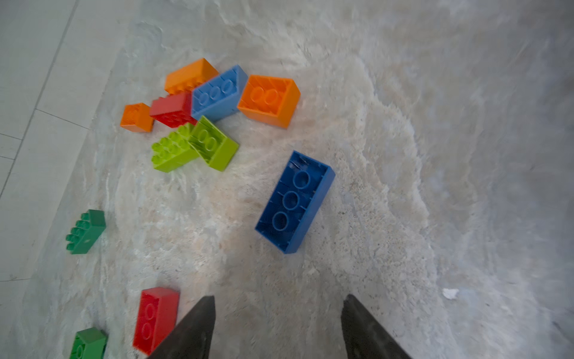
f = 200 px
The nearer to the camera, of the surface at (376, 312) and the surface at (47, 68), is the surface at (376, 312).
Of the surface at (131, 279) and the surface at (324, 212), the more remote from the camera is the surface at (131, 279).
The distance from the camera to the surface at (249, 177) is 0.18 m.
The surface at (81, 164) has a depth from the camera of 0.39 m.
